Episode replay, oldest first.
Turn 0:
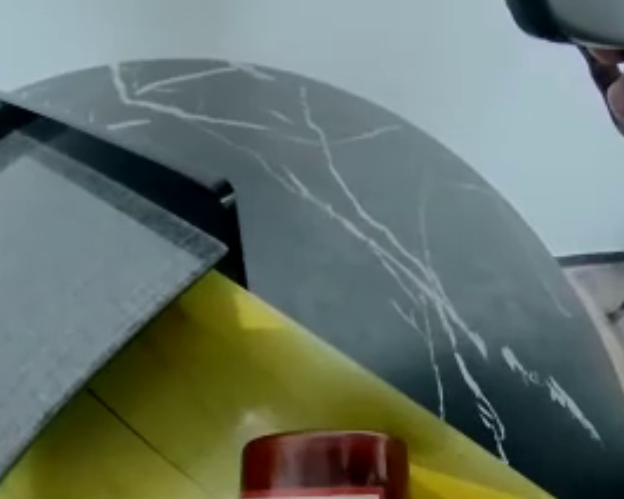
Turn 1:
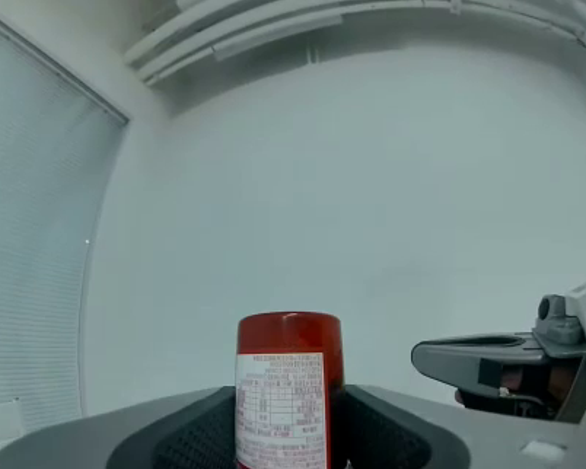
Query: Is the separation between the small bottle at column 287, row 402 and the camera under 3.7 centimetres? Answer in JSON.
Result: {"estimate": false}
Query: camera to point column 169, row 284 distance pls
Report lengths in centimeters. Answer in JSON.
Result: {"estimate_cm": 96.4}
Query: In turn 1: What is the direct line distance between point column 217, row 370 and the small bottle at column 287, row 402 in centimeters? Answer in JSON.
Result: {"estimate_cm": 88.9}
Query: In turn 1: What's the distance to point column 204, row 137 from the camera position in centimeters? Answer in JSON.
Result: {"estimate_cm": 128.6}
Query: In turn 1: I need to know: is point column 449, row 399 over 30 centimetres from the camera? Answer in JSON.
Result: {"estimate": true}
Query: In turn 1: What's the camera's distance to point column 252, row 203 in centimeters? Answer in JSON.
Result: {"estimate_cm": 98.4}
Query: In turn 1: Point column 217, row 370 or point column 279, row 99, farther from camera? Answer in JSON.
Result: {"estimate": "point column 279, row 99"}
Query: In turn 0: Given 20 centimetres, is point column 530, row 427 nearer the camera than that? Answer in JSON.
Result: {"estimate": true}
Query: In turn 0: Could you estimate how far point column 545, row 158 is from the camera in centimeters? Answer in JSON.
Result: {"estimate_cm": 86.8}
